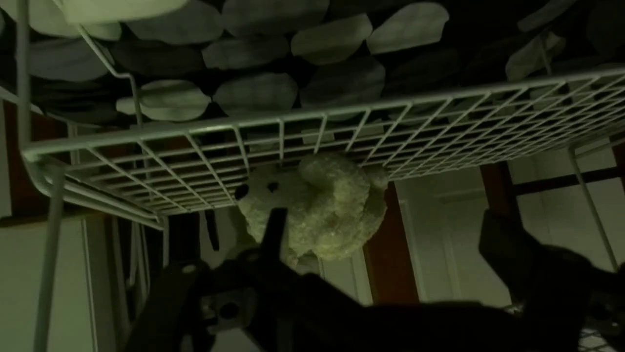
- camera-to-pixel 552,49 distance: 54 centimetres.
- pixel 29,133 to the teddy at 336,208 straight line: 21 centimetres.
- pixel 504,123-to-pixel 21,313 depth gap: 86 centimetres.
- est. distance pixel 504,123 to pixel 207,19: 28 centimetres.
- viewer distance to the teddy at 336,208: 30 centimetres.
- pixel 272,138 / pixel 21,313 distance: 141 centimetres.
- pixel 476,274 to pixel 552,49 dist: 130 centimetres.
